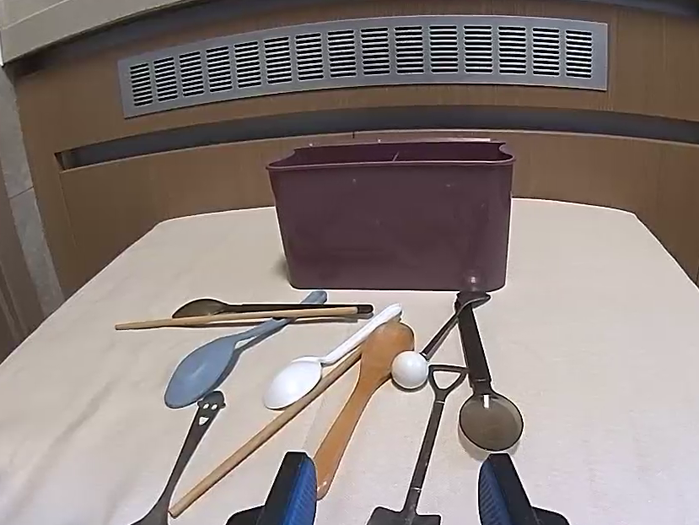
Which of the maroon utensil caddy and the white ball is at the front, depth-wise? Answer in JSON.
=> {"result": "white ball"}
Would a ruler show the maroon utensil caddy as wider than 100 mm? Answer in JSON.
=> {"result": true}
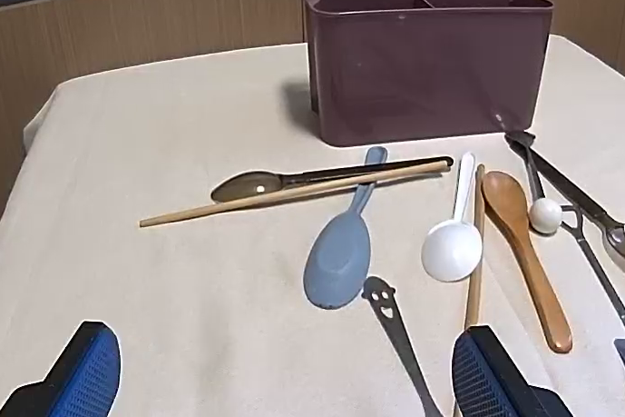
Which of the wooden spoon seen at <505, 195> and the blue spoon seen at <334, 273> is at the front, depth-wise? Answer in JSON.
=> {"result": "blue spoon"}
Would a ruler show the blue spoon seen at <334, 273> as wider than 60 mm? Answer in JSON.
=> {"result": false}
